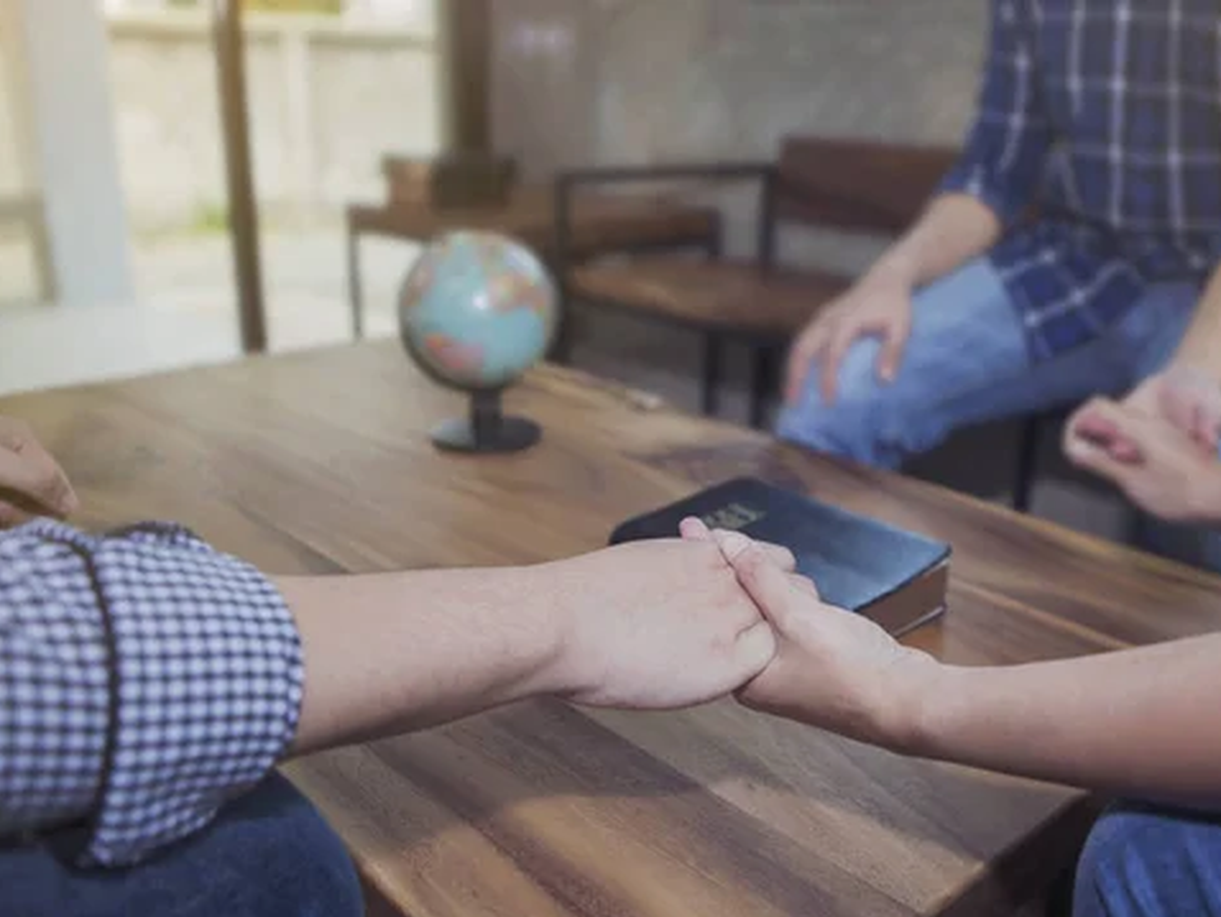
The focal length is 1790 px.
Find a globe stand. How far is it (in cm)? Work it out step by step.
Pixel: (486, 430)
Edge pixels: (430, 435), (540, 427)
Size in the image = sqrt((540 - 430)^2 + (435 - 427)^2) = 110 px
True size ≈ 8.2 cm
Distance = focal length * true size / size in the image = 1790 * 8.2 / 110 = 133.4 cm
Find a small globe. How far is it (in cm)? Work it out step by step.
Pixel: (478, 330)
Edge pixels: (471, 233), (489, 450)
Size in the image = sqrt((489 - 471)^2 + (450 - 233)^2) = 218 px
True size ≈ 15.8 cm
Distance = focal length * true size / size in the image = 1790 * 15.8 / 218 = 129.7 cm
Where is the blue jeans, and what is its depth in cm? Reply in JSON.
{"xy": [1020, 384], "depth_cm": 166.4}
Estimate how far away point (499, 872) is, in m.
0.876
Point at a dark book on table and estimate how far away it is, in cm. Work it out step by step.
Pixel: (823, 547)
Edge pixels: (627, 522), (946, 588)
Size in the image = sqrt((946 - 627)^2 + (588 - 522)^2) = 326 px
True size ≈ 19.7 cm
Distance = focal length * true size / size in the image = 1790 * 19.7 / 326 = 108.2 cm
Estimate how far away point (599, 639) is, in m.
0.894
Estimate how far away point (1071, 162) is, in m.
1.670
